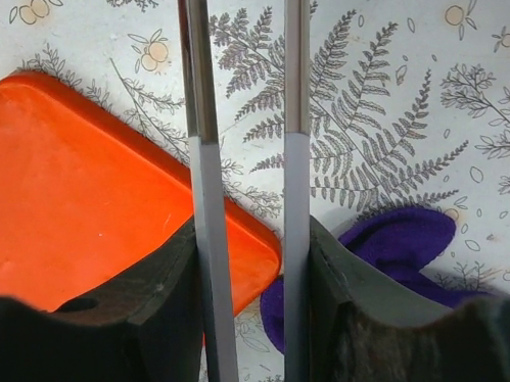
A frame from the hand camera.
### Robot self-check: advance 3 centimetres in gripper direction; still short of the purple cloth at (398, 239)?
yes

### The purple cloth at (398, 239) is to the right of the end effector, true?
yes

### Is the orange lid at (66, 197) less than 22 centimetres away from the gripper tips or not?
yes

